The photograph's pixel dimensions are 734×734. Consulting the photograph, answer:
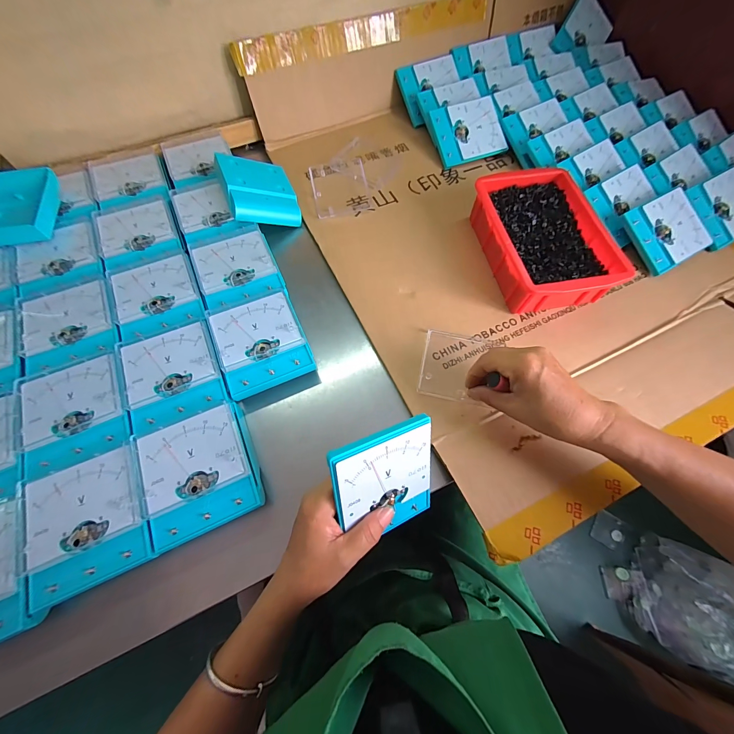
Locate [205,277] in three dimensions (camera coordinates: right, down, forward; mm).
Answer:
(-207, -115, 399)

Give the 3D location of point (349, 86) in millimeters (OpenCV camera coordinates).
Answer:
(-30, -484, 536)

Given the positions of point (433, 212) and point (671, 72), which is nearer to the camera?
point (433, 212)

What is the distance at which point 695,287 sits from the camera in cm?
42.5

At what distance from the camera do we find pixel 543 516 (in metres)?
0.303

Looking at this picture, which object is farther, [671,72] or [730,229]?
[671,72]

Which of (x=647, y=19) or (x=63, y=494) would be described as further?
(x=647, y=19)

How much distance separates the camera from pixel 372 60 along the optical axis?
527mm

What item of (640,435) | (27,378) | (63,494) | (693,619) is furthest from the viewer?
(693,619)

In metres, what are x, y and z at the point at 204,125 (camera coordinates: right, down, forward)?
(-0.272, -0.405, 0.521)

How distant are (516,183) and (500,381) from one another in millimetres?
317

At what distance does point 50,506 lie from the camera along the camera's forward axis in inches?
11.41

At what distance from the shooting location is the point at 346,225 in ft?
1.551

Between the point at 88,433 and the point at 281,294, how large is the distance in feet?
0.828

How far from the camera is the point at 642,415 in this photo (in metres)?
0.344

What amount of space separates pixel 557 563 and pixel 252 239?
3.977 ft

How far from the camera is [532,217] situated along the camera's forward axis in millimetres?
426

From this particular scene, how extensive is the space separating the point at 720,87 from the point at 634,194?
0.993 ft

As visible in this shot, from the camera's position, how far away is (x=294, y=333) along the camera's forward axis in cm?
36.8

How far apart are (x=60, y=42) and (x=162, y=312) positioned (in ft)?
1.270

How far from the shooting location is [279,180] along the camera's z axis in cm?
48.1

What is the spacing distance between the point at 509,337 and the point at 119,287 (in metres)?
0.496

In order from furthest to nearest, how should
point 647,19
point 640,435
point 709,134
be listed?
point 647,19 > point 709,134 > point 640,435
